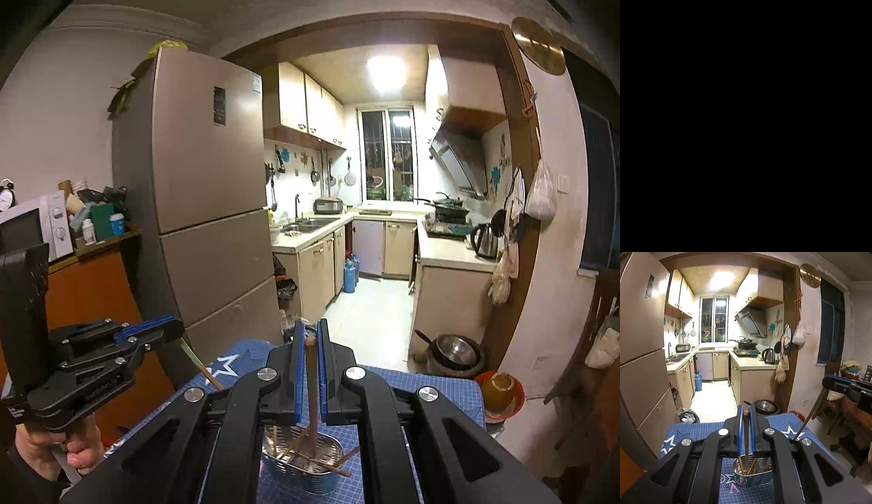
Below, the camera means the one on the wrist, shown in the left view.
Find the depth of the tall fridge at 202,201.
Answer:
Maybe 781 millimeters.
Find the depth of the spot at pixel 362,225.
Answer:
Maybe 2843 millimeters.
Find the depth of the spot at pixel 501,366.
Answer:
Maybe 926 millimeters.
